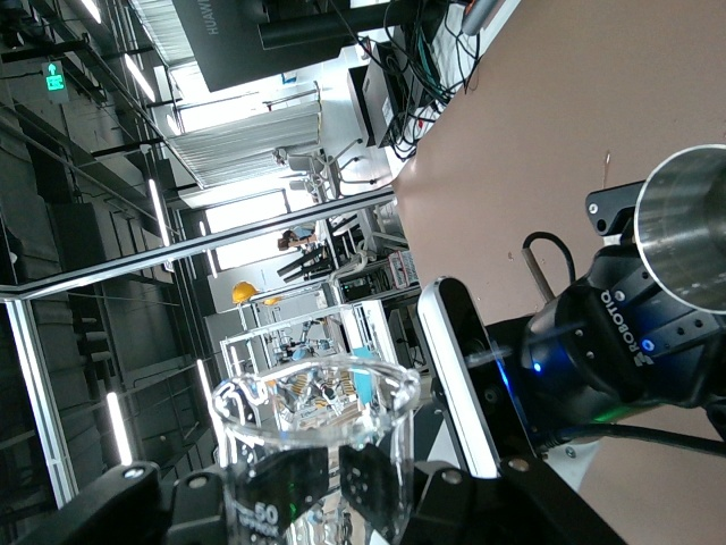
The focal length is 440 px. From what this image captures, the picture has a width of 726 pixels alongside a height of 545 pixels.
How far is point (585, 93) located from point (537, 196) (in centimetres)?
17.7

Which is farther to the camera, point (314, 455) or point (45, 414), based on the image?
point (45, 414)

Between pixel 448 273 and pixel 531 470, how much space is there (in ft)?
3.406

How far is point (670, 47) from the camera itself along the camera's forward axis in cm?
38.9

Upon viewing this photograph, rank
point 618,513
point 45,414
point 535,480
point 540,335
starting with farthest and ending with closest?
point 45,414 → point 618,513 → point 540,335 → point 535,480

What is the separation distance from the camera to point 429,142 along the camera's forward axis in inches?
39.44

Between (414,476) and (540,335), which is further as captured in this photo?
(540,335)

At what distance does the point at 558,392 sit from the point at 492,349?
4.3 cm

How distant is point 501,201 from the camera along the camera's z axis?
0.756m

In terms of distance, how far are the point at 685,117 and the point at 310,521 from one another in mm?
465

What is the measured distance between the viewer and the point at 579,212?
0.570 meters

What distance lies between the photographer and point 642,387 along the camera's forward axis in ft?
0.727

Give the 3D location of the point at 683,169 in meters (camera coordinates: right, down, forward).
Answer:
(0.105, -0.035, 0.144)

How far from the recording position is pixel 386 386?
139 mm

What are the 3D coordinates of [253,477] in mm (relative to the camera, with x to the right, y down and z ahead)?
(-26, 47, 101)

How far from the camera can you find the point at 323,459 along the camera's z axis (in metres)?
0.102

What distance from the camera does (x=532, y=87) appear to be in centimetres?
59.0
